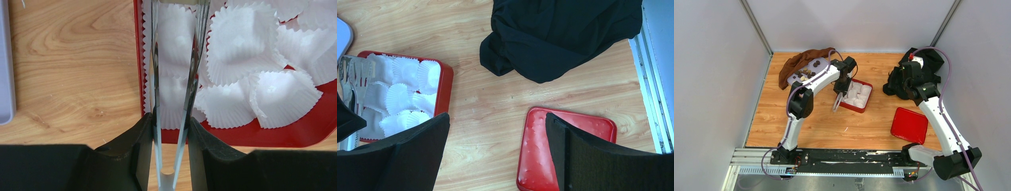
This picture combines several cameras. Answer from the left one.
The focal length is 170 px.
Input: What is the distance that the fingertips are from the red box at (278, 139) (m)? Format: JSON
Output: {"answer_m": 0.126}
